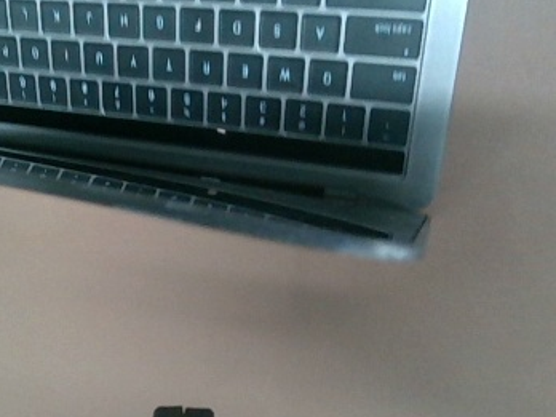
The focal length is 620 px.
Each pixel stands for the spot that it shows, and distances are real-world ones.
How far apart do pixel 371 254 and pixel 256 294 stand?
0.218 ft

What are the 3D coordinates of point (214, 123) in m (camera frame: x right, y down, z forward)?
(-0.030, -0.040, 0.293)

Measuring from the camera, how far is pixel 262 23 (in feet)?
0.893

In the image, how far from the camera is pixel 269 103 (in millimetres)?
283

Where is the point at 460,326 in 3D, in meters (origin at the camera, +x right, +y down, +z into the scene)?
(0.087, 0.057, 0.302)

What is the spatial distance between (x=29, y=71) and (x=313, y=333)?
0.659 ft

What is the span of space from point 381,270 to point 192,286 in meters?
0.102

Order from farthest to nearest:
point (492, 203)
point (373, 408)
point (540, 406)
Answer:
point (373, 408) > point (540, 406) > point (492, 203)

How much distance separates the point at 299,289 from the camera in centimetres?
31.8

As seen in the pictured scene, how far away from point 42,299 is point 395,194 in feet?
0.730

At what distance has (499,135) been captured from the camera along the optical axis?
0.269 metres

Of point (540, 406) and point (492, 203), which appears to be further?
point (540, 406)

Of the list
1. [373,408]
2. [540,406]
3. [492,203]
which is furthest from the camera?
[373,408]

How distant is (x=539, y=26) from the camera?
25.2 cm

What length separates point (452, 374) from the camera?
0.311 m

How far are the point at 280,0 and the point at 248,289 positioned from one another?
145 mm

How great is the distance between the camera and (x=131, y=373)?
14.42 inches

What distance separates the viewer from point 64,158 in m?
0.323

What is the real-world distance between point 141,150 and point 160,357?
12.6cm

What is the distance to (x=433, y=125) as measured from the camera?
0.878 feet

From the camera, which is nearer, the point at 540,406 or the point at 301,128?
the point at 301,128

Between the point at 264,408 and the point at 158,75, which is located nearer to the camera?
the point at 158,75

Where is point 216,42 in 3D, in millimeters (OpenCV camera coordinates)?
(-28, -75, 280)
